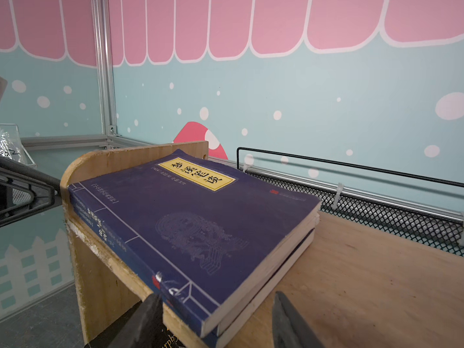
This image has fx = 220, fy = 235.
Right or left: which way to slide the gripper toward the yellow label? Answer: Left.
left/right distance from the fingertips to the blue book at (203, 229)
Use centimeters. Answer: Left 0.7 cm.
